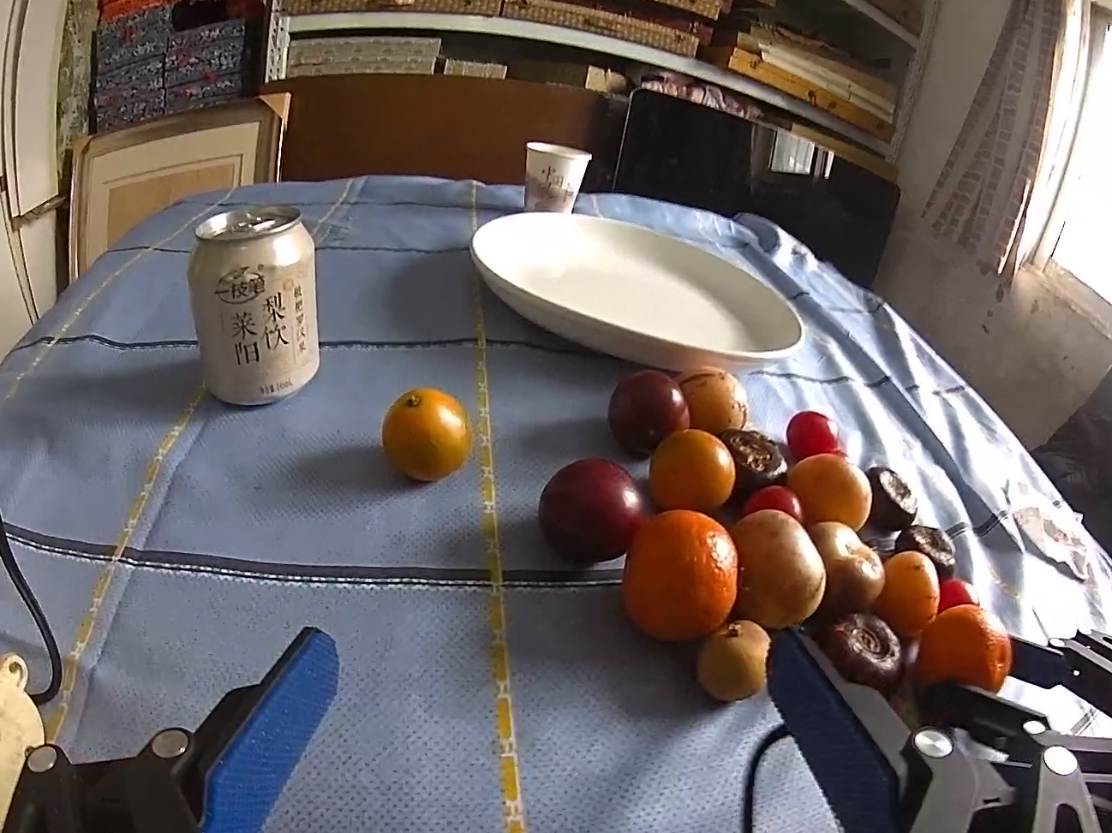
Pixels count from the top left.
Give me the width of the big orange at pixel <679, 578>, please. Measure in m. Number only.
0.038
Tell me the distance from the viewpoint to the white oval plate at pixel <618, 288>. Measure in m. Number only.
0.404
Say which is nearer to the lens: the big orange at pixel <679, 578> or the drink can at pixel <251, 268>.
big orange
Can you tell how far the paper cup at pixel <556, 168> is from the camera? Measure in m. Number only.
0.486
